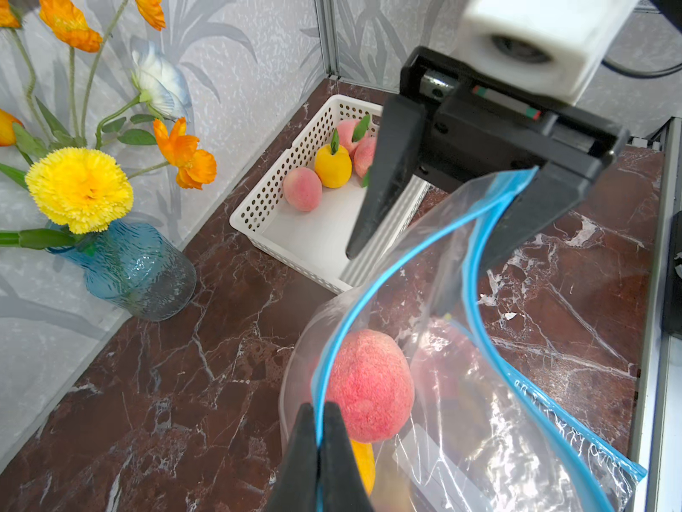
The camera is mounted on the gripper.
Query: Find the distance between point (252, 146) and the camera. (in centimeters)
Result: approximately 67.1 centimeters
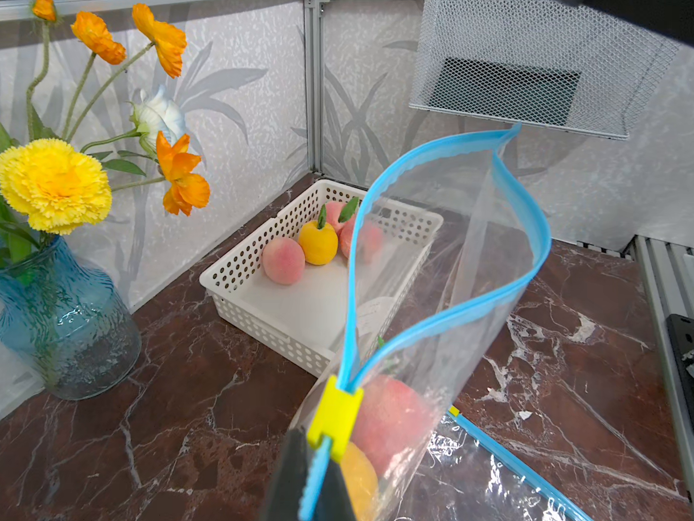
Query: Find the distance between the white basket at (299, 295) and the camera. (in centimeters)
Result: approximately 53.9 centimeters
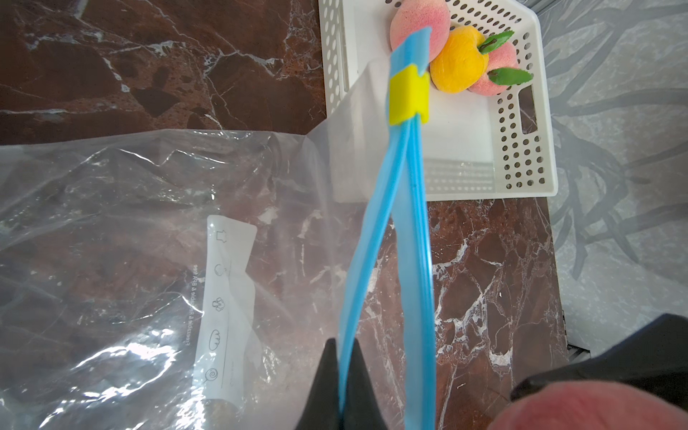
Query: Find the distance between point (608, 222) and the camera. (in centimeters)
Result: approximately 48.3 centimeters
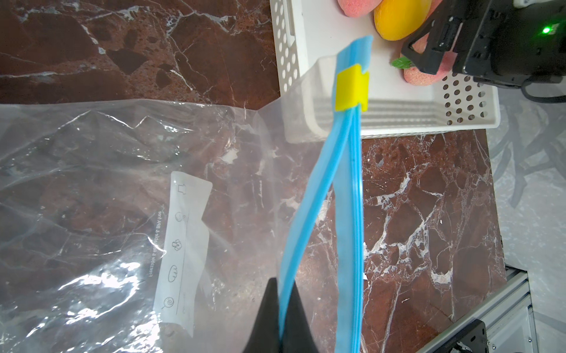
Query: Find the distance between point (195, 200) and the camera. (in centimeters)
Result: approximately 21.2 centimeters
